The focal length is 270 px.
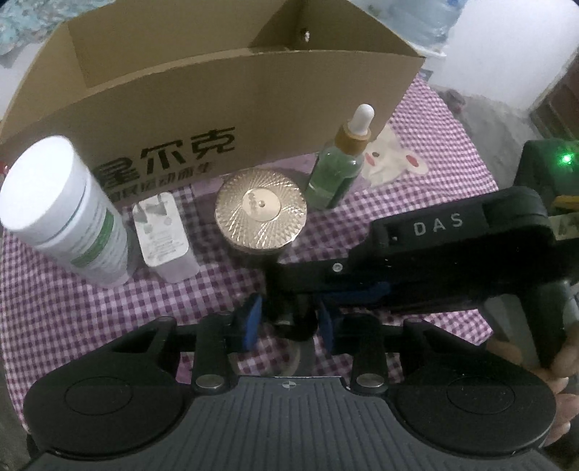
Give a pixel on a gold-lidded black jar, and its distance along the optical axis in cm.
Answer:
[261,217], 15.4 cm

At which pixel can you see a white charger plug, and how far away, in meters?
[163,236], 0.135 meters

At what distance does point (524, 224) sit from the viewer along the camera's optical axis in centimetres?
6.9

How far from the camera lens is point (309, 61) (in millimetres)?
132

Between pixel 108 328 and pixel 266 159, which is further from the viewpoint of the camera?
pixel 266 159

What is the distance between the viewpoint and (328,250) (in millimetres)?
196

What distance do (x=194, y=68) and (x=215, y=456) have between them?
0.481ft

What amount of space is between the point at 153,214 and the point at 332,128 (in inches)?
5.92

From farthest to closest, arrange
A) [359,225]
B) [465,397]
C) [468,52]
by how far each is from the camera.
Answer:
[468,52]
[359,225]
[465,397]

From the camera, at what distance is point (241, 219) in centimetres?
15.1

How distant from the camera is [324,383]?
0.205ft

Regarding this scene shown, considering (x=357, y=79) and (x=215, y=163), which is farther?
(x=215, y=163)

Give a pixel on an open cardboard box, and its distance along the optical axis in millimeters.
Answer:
[217,91], 128 millimeters

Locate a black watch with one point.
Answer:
(293, 322)

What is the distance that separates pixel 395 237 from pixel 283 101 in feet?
0.372

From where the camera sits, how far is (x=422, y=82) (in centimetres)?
33.7

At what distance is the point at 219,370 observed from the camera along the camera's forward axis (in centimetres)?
6.6

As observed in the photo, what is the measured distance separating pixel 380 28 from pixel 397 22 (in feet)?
2.718

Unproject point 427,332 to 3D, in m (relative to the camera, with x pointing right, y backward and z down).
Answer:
(0.048, -0.082, 0.032)

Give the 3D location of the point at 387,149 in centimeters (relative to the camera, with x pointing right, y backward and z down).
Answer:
(9.7, -25.5, -9.2)

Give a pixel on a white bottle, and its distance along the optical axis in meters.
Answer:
(62, 210), 0.081 meters

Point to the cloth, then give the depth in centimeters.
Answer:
(72, 308), 14.4 centimeters

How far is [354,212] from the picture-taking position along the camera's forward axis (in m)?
0.216
